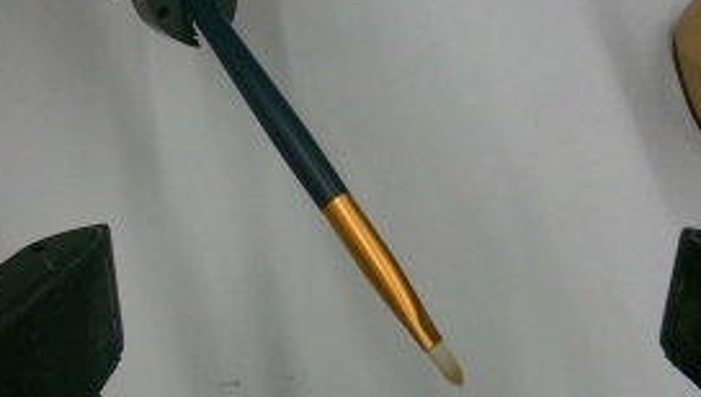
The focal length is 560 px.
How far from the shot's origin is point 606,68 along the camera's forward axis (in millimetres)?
245

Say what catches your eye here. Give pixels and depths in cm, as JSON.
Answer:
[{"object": "paintbrush", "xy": [313, 161], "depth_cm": 11.8}]

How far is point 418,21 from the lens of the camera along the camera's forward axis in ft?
0.765

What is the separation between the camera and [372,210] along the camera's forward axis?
0.204 m

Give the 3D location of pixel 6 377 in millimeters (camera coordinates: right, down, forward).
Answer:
(-37, 19, 59)

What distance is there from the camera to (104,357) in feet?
0.268

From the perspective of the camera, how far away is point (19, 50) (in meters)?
0.195

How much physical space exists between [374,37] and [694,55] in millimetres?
136

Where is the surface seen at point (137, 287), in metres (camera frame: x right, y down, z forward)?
(-0.069, 0.029, 0.179)

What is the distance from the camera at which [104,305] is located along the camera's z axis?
81 millimetres

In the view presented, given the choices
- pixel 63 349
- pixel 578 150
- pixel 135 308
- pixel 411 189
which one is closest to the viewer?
pixel 63 349

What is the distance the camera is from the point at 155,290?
18.0 centimetres

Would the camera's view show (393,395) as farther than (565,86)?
No

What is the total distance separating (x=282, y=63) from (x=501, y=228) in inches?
4.09

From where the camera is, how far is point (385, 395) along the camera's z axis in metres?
0.185

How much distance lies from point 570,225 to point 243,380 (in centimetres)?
13.5

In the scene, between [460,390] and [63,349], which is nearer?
[63,349]

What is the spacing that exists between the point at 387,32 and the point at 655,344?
15.9 centimetres
